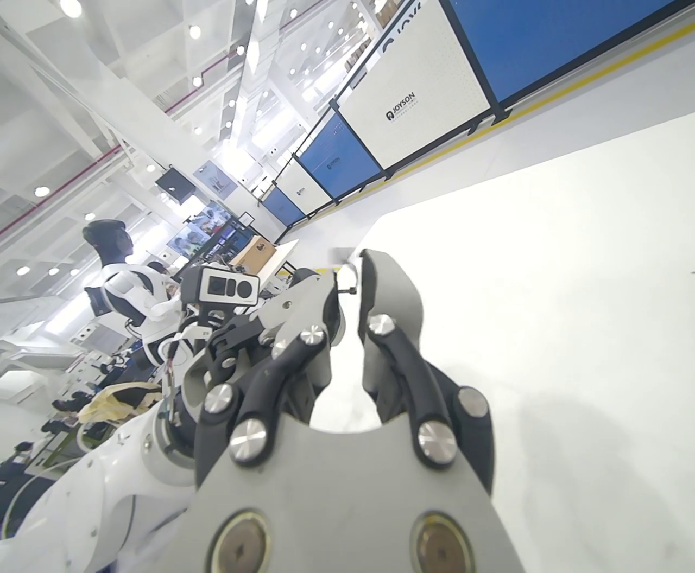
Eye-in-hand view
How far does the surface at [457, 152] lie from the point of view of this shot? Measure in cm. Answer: 215.9 centimeters from the camera.
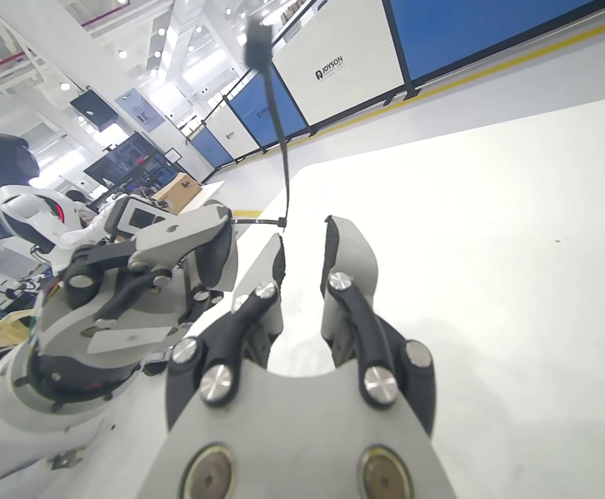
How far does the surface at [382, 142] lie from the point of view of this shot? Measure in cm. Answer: 182.7 centimeters from the camera.
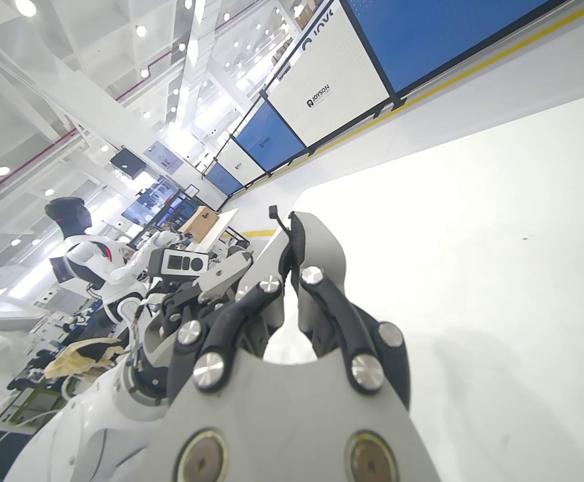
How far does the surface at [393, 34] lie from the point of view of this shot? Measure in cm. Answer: 172.8 centimeters from the camera.
